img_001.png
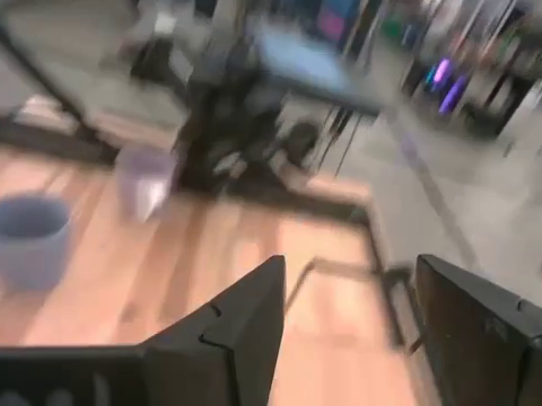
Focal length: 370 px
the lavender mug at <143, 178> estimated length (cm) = 12
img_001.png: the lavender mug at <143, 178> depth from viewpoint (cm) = 55
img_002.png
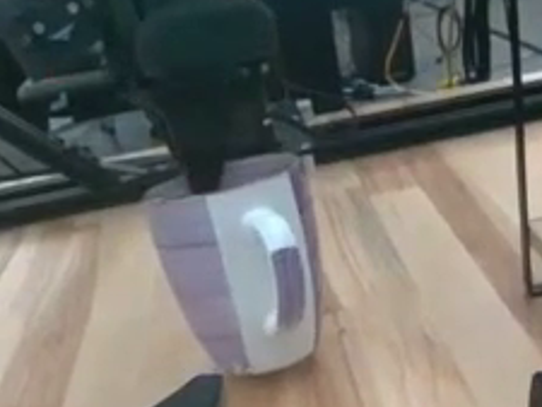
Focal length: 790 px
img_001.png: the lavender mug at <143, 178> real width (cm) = 8
